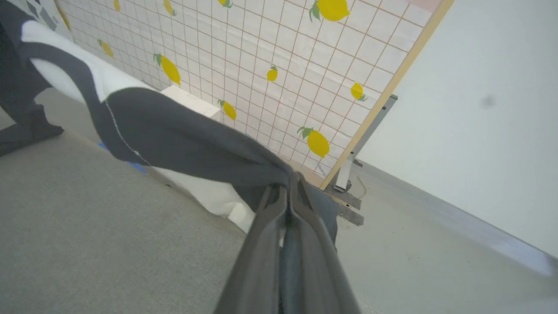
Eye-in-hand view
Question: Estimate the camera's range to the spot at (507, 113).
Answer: 22.6 inches or so.

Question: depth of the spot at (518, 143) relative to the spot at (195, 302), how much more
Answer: 14.6 inches farther.

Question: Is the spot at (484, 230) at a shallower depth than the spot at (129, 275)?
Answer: no

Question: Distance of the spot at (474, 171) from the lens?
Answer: Estimated at 28.1 inches.

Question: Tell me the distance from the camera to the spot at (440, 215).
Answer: The spot at (440, 215) sits about 34.9 inches away.

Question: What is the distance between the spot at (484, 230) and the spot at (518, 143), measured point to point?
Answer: Around 17.5 inches.

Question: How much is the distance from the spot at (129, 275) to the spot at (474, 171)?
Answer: About 38.0 inches apart.

